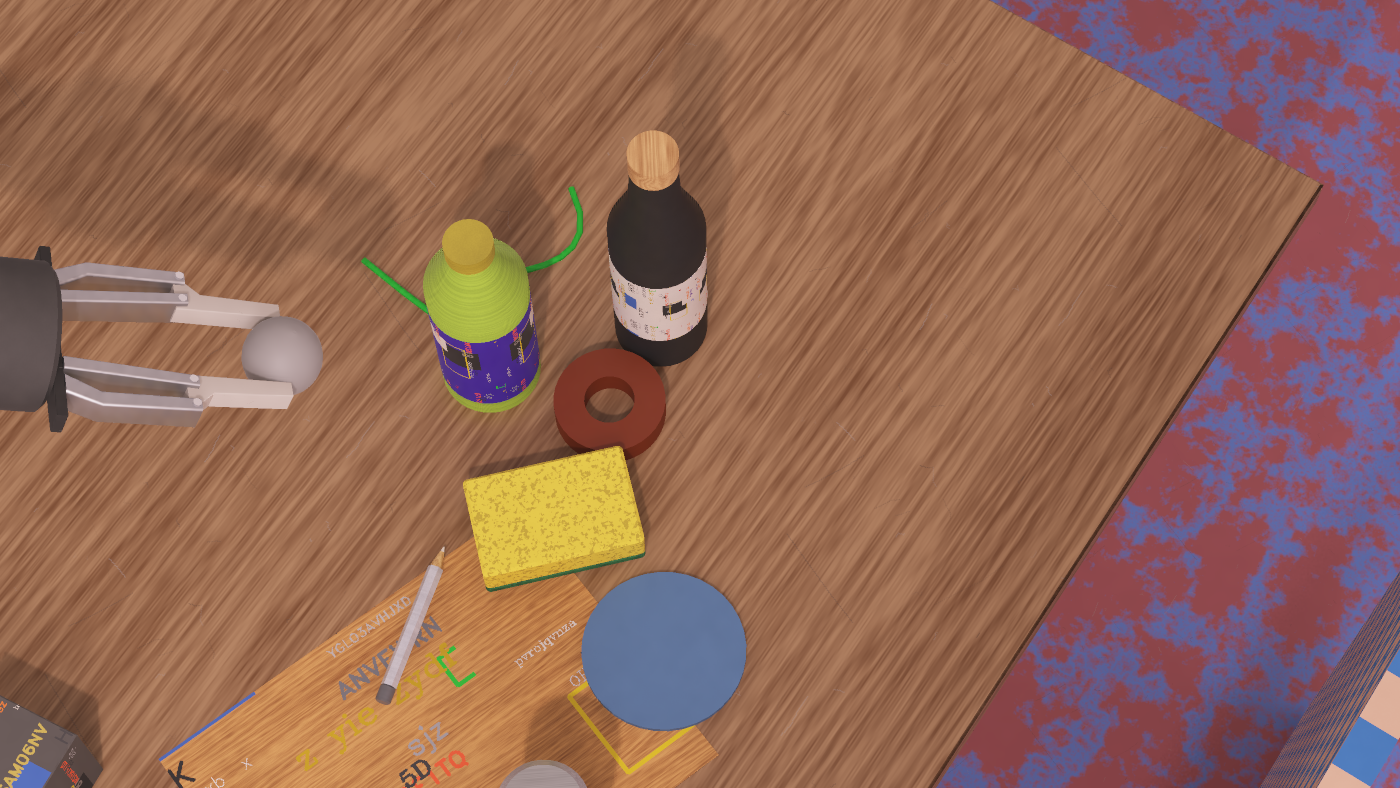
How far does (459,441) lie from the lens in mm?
1736

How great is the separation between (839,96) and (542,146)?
0.664 ft

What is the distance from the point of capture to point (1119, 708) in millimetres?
2598

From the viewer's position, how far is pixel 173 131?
182.7cm

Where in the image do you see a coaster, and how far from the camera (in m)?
(663, 651), 1.674 m

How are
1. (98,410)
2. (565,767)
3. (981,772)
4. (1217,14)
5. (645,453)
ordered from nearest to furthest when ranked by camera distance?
(98,410), (565,767), (645,453), (981,772), (1217,14)

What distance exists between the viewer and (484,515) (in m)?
1.682

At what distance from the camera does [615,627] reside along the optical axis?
66.14 inches

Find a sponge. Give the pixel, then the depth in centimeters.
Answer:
[554, 518], 168.1 centimeters

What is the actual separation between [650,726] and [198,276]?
0.428 meters

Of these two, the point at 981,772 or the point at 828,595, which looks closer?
the point at 828,595

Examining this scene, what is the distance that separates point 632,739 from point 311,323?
1.149 feet

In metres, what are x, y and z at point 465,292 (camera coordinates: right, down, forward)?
(-0.139, -0.060, 1.611)

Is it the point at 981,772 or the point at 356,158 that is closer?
the point at 356,158

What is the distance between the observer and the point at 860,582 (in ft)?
5.563

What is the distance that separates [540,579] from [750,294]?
23.8 centimetres

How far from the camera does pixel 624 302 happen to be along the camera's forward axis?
1.687m

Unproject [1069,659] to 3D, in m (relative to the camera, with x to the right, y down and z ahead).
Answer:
(0.355, 0.255, 2.618)

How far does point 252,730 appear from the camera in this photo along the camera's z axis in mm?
1660
